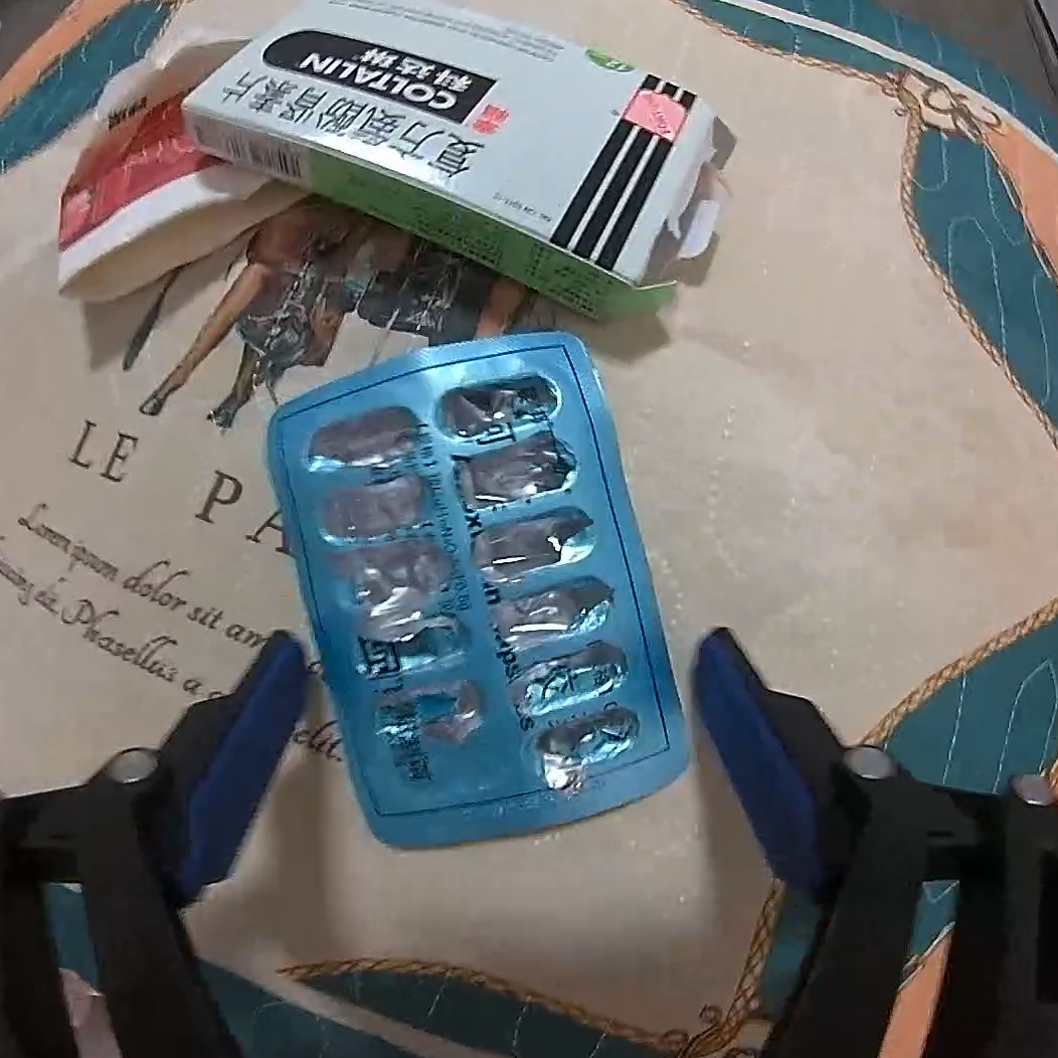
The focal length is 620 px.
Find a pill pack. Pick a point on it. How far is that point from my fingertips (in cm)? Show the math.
Where the fingertips would meet: pixel (506, 656), depth ≈ 12.9 cm
Pill pack: pixel (478, 572), depth ≈ 11.0 cm
Ahead = object depth - fingertip depth = 11.0 - 12.9 = -1.9 cm
Right of the fingertips ≈ -0.5 cm
Down from the fingertips ≈ -2.1 cm
Straight-line distance = sqrt(ahead^2 + right^2 + down^2) = sqrt((-1.9)^2 + (-0.5)^2 + (-2.1)^2) = 2.9 cm
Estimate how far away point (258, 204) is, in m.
0.15
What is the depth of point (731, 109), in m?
0.15
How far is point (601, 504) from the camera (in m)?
0.11
